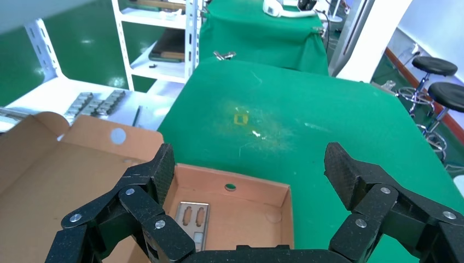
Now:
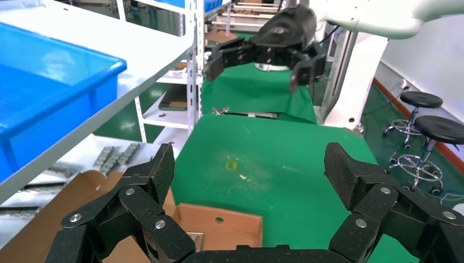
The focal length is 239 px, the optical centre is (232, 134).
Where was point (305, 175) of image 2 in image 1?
[333, 135]
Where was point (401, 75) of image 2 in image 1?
[413, 39]
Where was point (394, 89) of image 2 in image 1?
[403, 54]
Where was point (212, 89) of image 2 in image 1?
[212, 34]
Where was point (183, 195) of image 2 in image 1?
[181, 152]
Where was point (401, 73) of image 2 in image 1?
[413, 37]
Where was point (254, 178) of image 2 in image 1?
[270, 136]
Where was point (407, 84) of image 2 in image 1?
[419, 49]
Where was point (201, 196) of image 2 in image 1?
[204, 155]
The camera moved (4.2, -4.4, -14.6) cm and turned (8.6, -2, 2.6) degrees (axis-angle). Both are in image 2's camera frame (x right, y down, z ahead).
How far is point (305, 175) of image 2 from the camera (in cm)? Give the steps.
Same point in image 1: (333, 135)
Lens distortion: small
Corrected for the turn = (333, 135) rotated by (-8.6, 2, -2.6) degrees = (345, 167)
Disparity in x = 345 − 305 = 40 px
Pixels from centre = 345 − 232 = 113 px
Depth = (focal length × move right − pixels from centre × move ahead) / disparity = (239 × 4.2 − 113 × (-14.6)) / 40 = (1003.8 − (-1649.8)) / 40 = 2653.6 / 40 = 66.3 cm
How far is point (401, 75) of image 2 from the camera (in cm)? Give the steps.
Same point in image 1: (413, 39)
Lens distortion: small
Corrected for the turn = (413, 39) rotated by (-8.6, 2, -2.6) degrees = (413, 69)
Disparity in x = 413 − 401 = 12 px
Pixels from centre = 413 − 232 = 181 px
Depth = (focal length × move right − pixels from centre × move ahead) / disparity = (239 × 4.2 − 181 × (-14.6)) / 12 = (1003.8 − (-2642.6)) / 12 = 3646.4 / 12 = 303.9 cm
